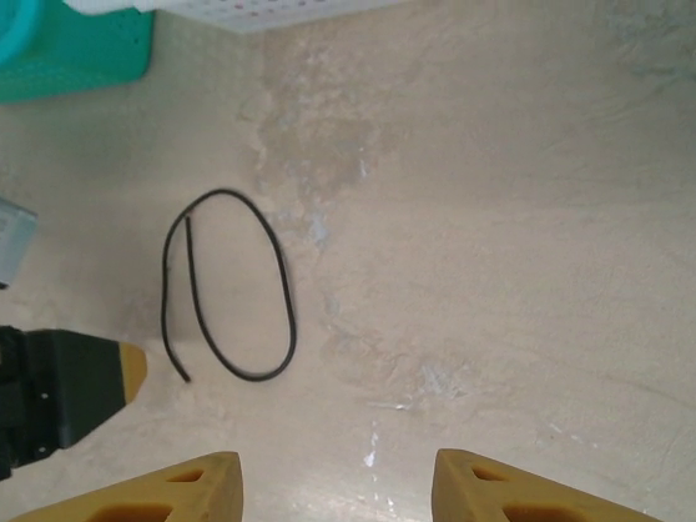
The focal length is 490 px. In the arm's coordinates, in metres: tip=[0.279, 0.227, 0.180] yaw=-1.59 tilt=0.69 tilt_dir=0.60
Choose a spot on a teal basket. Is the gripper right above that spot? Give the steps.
Teal basket: at (9, 50)
Where the gripper would land: (486, 388)
Gap right in the image ≈ -0.214 m
Gap up in the image ≈ 0.173 m
Image right, in the arm's axes = (cos(yaw), sin(yaw)) = (cos(-1.59), sin(-1.59)) = (-0.019, -1.000)
Image up, in the arm's axes = (-sin(yaw), cos(yaw)) = (1.000, -0.019)
Move = gap right × image right + gap up × image up = -0.214 × (-0.019, -1.000) + 0.173 × (1.000, -0.019) = (0.177, 0.211) m
Goal = tip + move = (0.279, 0.227) + (0.177, 0.211) = (0.456, 0.438) m
Distance to move = √(0.177² + 0.211²) = 0.275 m
Lined up (within 0.02 m)? 0.275 ≥ 0.02, so no
